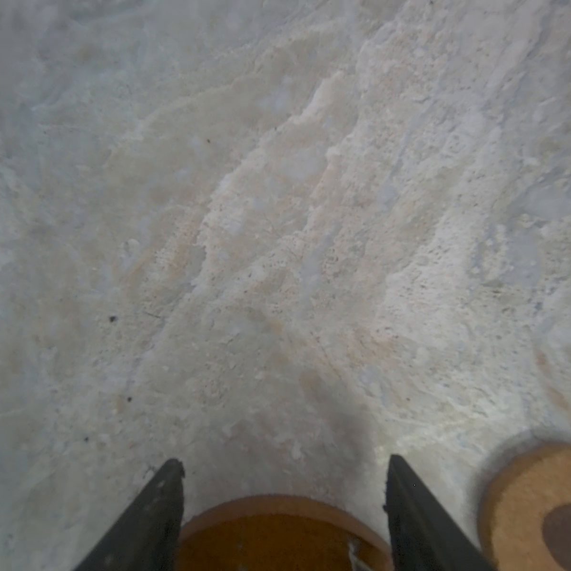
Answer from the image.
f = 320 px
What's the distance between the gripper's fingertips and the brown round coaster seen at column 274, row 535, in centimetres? roughly 1.6 centimetres
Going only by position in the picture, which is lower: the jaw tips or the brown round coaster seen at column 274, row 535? the brown round coaster seen at column 274, row 535
